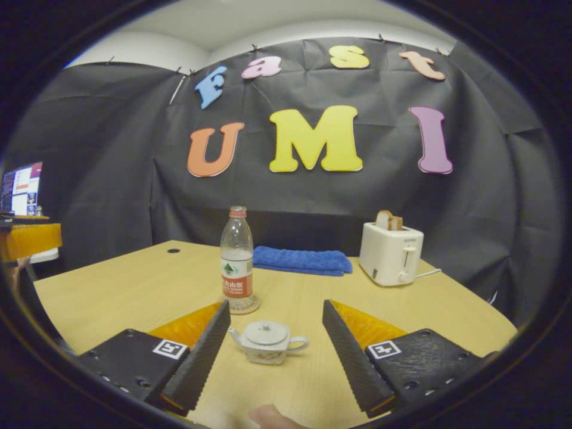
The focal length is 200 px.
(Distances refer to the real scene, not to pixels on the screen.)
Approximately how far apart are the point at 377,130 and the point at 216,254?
2.789 feet

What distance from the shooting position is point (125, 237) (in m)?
0.847

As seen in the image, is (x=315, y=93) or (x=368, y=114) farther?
(x=315, y=93)

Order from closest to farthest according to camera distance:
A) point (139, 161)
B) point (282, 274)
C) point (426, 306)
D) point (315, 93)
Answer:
point (426, 306), point (282, 274), point (315, 93), point (139, 161)

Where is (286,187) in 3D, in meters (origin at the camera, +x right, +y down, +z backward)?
(0.005, -0.124, -0.797)

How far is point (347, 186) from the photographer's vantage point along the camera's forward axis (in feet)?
2.335

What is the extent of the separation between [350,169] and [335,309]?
675 millimetres

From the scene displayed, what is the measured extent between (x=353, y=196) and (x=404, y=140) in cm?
33.4

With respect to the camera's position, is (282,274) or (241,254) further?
(282,274)

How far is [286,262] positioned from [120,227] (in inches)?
37.62

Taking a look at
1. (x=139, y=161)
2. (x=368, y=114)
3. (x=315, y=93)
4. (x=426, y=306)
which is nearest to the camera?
(x=426, y=306)

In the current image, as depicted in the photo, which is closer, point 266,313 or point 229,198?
point 266,313

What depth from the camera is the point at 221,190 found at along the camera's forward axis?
0.894 metres

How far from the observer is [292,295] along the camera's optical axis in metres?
0.434

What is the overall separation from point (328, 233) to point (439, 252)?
48.9 centimetres

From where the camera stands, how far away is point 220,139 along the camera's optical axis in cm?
90.6

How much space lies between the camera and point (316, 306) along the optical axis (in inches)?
14.97

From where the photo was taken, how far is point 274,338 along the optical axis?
0.190 m

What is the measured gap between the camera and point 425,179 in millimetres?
593

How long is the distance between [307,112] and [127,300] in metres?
0.965

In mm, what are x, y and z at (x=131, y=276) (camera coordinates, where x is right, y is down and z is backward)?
(-482, 207, -441)

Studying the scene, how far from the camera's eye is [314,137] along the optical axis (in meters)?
0.741

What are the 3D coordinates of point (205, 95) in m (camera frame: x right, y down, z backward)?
(-0.487, -0.886, -0.969)
